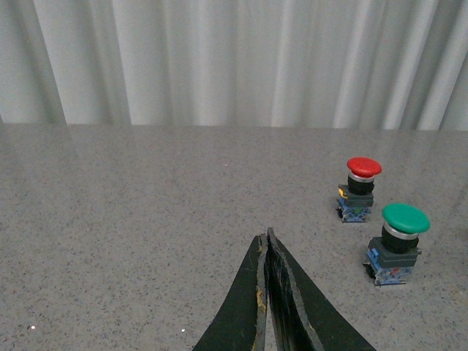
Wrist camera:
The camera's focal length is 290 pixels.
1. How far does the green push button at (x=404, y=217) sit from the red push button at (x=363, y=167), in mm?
91 mm.
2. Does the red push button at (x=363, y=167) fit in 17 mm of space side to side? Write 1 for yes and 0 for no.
0
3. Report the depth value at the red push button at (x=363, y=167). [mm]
333 mm.
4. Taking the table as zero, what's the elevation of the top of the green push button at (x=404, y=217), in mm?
77 mm.
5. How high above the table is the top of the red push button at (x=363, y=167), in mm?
78 mm.
